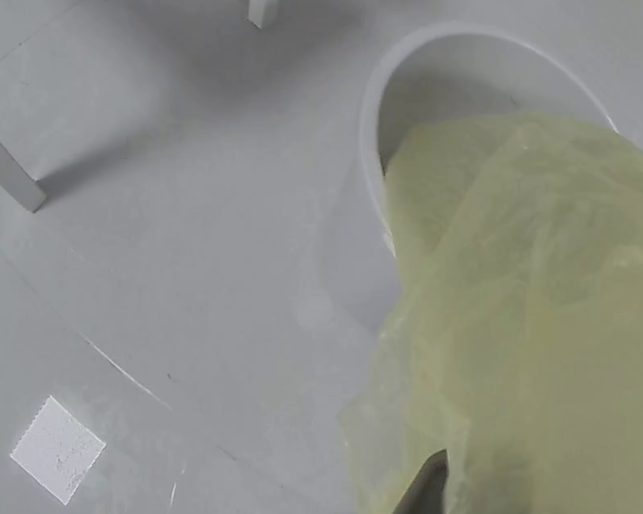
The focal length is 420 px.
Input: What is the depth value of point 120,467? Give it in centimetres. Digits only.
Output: 35.7
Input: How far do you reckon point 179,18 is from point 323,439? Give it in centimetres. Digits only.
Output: 50.7
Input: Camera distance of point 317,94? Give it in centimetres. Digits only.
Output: 49.4
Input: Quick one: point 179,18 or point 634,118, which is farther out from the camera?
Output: point 634,118
